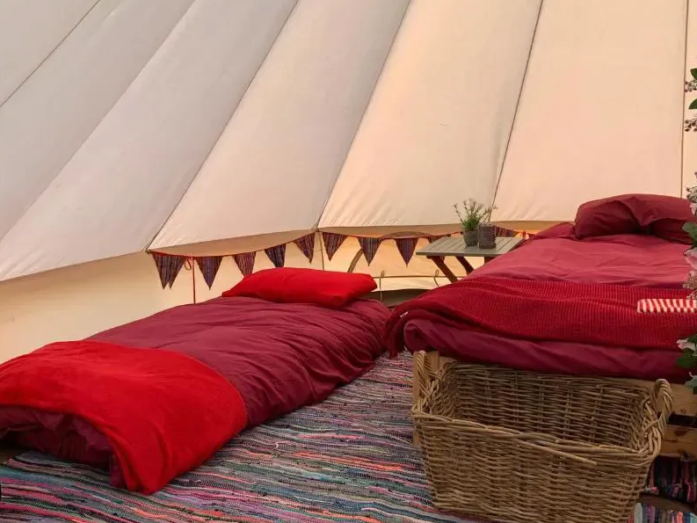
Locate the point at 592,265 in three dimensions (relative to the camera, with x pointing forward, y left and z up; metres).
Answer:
(2.71, -0.94, -0.01)

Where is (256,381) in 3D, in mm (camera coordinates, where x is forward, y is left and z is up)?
(2396, 323, -417)

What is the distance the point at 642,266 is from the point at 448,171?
1.61m

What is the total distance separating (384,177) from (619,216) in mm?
1319

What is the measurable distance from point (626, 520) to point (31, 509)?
1509mm

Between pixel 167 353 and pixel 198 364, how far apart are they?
15 cm

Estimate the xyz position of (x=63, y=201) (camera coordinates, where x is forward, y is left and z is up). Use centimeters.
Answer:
(286, 120, 25)

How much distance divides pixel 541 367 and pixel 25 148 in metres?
1.83

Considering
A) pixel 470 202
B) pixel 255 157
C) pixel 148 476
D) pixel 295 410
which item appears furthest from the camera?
pixel 470 202

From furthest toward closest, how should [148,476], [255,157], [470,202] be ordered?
[470,202]
[255,157]
[148,476]

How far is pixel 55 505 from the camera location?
183cm

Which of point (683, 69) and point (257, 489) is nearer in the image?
point (257, 489)

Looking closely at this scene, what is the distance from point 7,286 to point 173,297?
3.14 feet

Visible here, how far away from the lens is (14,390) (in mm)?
2071

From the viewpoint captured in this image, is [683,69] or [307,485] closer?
[307,485]

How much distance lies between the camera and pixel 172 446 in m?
1.97

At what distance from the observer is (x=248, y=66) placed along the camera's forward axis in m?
3.13

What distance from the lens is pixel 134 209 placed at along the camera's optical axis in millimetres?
3194

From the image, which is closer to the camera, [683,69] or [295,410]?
[295,410]

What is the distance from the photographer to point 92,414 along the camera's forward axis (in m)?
1.92

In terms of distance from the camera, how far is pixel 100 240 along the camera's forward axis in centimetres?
313

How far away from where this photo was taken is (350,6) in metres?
3.23

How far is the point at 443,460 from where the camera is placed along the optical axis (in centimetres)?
177
